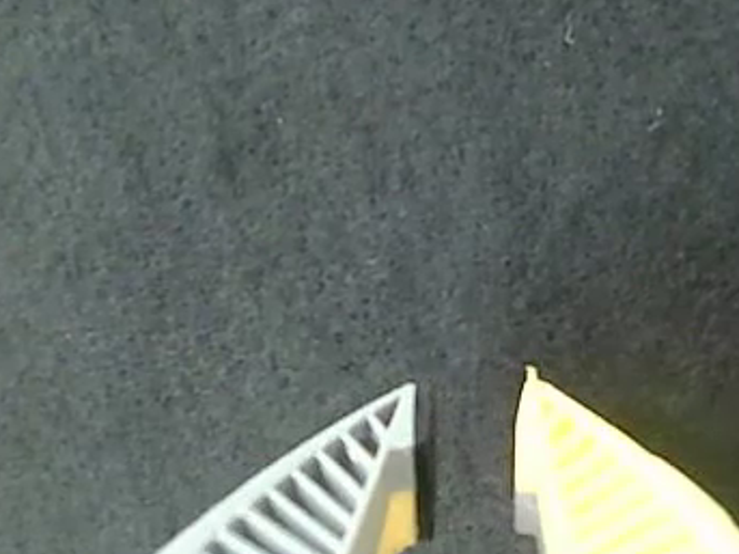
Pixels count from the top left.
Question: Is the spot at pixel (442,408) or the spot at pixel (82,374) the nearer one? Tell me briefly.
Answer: Should be the spot at pixel (442,408).

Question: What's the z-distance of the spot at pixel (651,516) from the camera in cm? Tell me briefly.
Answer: About 9.7 centimetres.

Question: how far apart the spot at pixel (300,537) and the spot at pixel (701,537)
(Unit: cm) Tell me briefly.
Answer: Best guess: 4.0 centimetres.

